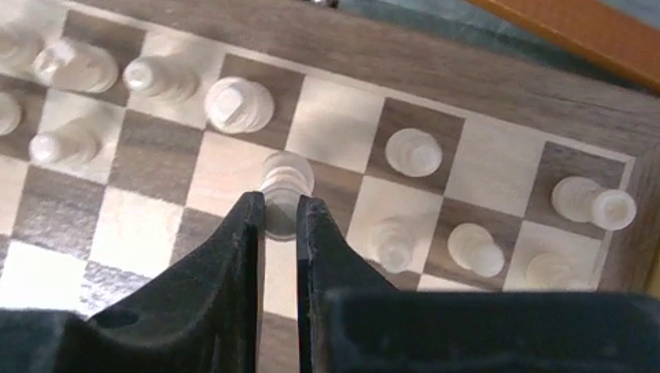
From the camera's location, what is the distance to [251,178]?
223mm

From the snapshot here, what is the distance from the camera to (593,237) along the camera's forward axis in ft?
0.745

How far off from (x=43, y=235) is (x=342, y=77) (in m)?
0.128

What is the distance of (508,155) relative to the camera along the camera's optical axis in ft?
0.731

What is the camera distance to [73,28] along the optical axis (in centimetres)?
21.4

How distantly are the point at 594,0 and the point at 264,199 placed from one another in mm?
149

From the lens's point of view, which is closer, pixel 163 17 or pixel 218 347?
pixel 218 347

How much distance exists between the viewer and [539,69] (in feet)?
0.718

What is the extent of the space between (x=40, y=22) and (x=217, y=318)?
7.16 inches

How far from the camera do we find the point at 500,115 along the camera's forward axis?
0.221m

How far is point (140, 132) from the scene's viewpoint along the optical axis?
22.0 cm

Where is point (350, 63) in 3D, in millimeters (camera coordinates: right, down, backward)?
(7, -45, -218)

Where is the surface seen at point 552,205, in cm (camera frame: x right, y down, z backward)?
(8.2, 0.7, -22.5)

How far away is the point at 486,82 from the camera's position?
21.9cm

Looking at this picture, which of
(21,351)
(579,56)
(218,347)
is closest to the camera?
(21,351)

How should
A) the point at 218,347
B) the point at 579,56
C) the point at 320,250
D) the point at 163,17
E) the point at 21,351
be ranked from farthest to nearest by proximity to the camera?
the point at 579,56 > the point at 163,17 > the point at 320,250 > the point at 218,347 > the point at 21,351

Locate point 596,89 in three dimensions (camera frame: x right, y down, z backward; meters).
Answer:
(0.098, -0.036, -0.220)

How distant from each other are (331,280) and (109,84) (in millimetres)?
155

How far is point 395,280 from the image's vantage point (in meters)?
0.229

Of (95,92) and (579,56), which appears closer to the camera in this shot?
(95,92)

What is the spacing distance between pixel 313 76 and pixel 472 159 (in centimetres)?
6.7

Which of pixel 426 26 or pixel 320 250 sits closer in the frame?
pixel 320 250

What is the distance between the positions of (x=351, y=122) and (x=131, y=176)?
0.085m
